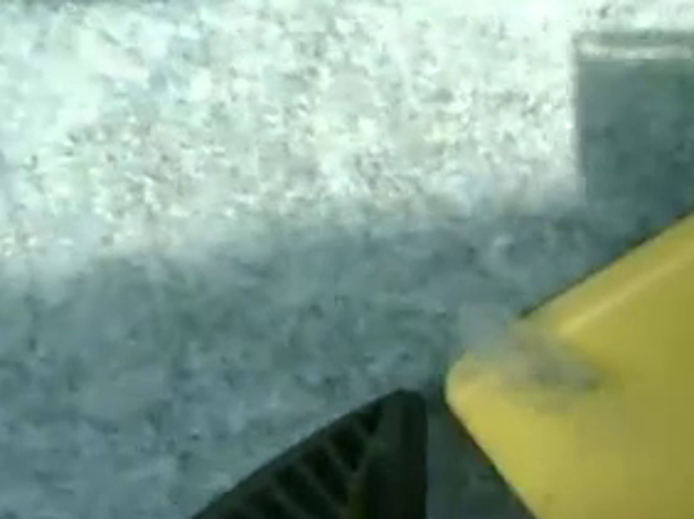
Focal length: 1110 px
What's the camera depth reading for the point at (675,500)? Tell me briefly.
Roughly 11.8 cm.
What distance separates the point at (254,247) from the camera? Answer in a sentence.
The depth is 13.2 cm.
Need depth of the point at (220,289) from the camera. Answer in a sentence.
The depth is 13.4 cm.
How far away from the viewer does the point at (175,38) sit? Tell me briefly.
Roughly 12.5 cm from the viewpoint.
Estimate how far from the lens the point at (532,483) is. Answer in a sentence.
It's 11.9 cm away.
